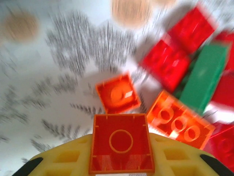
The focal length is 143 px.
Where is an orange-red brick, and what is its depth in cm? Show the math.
Location: (121, 141)
Opposite edges: (92, 144), (149, 143)
Apparent size = √((149 - 92)² + (144 - 143)²) = 57 px
Real size ≈ 3.0 cm
Distance = focal length · real size / apparent size = 143 · 3.0 / 57 = 7.5 cm
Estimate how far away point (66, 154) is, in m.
0.071
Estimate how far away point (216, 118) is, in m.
0.160
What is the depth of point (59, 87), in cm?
13.2
